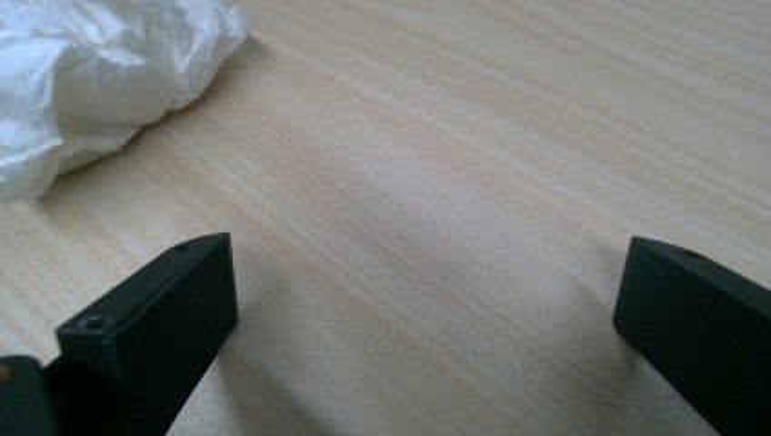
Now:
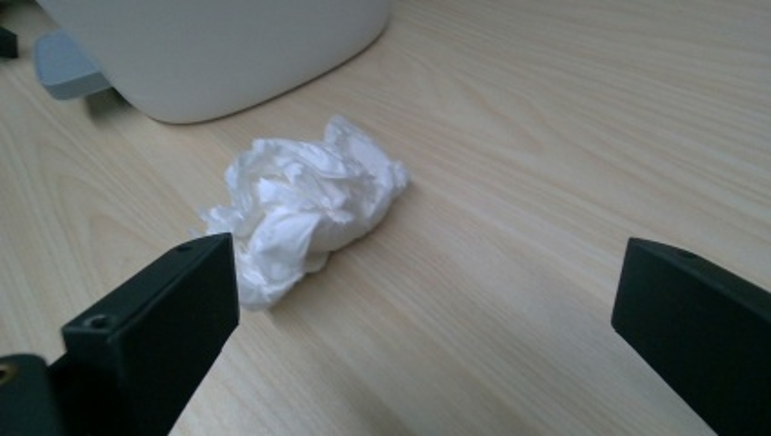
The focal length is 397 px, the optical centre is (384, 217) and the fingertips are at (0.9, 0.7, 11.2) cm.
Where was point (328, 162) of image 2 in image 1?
out of view
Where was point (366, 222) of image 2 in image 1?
[179, 80]
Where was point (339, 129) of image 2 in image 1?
out of view
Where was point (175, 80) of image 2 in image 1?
out of view
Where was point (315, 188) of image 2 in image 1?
[70, 8]
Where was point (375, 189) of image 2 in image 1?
[190, 33]
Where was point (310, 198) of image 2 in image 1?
[58, 20]
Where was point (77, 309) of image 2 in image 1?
out of view
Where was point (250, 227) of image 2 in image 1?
out of view
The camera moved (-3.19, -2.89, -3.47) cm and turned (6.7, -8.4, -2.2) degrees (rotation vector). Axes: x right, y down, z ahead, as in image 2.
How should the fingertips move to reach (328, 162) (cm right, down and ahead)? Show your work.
Match in image 1: out of view, so can't triangulate
Depth ≈ 14.5 cm
Right of the camera = (x - centre x) × depth / focal length = (328 - 384) × 14.5 / 397 = -2.0 cm
Down from the camera = (y - centre y) × depth / focal length = (162 - 217) × 14.5 / 397 = -2.0 cm
Offset = (right, down, depth) - fingertips = (-2.0, -2.0, 14.5) - (0.9, 0.7, 11.2) = (-2.9, -2.7, 3.3) cm
Between the fingers? no
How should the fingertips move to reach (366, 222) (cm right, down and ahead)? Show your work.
Match in image 1: (179, 80)
Lens distortion: small
With the camera's turn undone = (179, 80) rotated by (-6.7, 8.4, 2.2) degrees = (257, 131)
Shift in x = 257 - 366 = -109 px
Pixels from centre = 257 - 384 = -127 px
Depth = (focal length × move right - pixels from centre × move ahead) / shift = (397 × (-3.19) - (-127) × (-3.47)) / (-109) = (-1266.43 - 440.69) / (-109) = -1707.12 / (-109) = 15.7 cm
Right of the camera = (x - centre x) × depth / focal length = (366 - 384) × 15.7 / 397 = -0.7 cm
Down from the camera = (y - centre y) × depth / focal length = (222 - 217) × 15.7 / 397 = 0.2 cm
Offset = (right, down, depth) - fingertips = (-0.7, 0.2, 15.7) - (0.9, 0.7, 11.2) = (-1.6, -0.5, 4.5) cm
Between the fingers? no
